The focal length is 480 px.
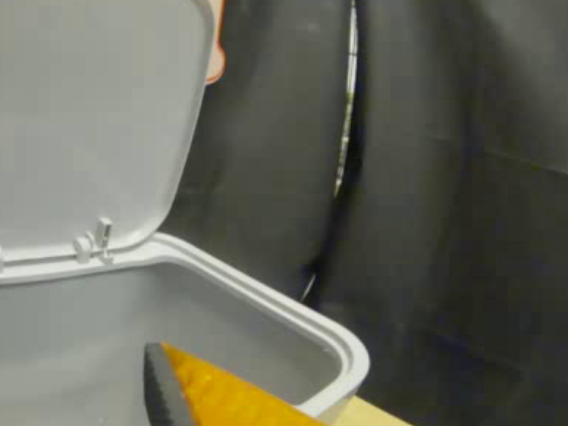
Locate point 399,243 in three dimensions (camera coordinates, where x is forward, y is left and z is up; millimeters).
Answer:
(974, -250, -74)

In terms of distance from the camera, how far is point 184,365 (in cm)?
13.4

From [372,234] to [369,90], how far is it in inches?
12.96

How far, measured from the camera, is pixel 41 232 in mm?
276

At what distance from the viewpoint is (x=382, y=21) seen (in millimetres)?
940

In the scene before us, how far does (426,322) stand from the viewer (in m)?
0.952

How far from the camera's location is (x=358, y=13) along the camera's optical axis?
95.9cm

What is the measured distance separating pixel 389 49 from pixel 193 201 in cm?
55.1

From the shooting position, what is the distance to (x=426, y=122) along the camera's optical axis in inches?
36.57

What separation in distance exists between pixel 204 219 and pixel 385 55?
53.9cm

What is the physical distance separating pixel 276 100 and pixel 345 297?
0.493 metres

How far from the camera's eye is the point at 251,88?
0.835m

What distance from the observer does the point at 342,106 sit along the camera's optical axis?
0.986 m

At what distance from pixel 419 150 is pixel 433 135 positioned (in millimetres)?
45

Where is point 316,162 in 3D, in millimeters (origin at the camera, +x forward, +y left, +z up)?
(1008, -71, 117)

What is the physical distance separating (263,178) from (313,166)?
132mm

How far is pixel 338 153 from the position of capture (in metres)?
1.023

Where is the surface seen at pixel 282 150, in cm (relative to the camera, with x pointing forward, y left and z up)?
(95.3, 0.1, 13.9)
